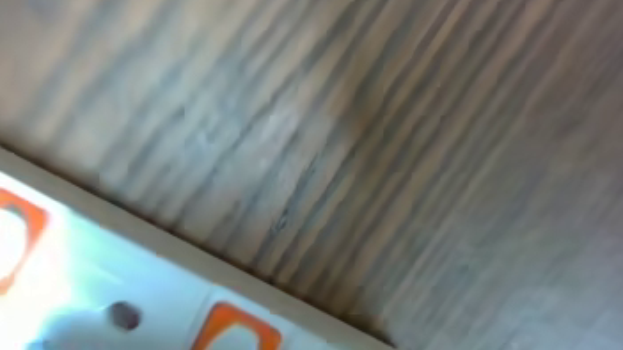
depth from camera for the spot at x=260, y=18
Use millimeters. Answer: Depth: 132 millimeters.
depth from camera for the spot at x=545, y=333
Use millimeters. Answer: Depth: 140 millimeters.
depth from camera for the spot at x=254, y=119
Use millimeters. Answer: Depth: 134 millimeters.
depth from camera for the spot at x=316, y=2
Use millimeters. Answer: Depth: 131 millimeters.
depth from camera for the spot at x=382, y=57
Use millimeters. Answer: Depth: 133 millimeters.
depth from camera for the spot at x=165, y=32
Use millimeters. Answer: Depth: 131 millimeters.
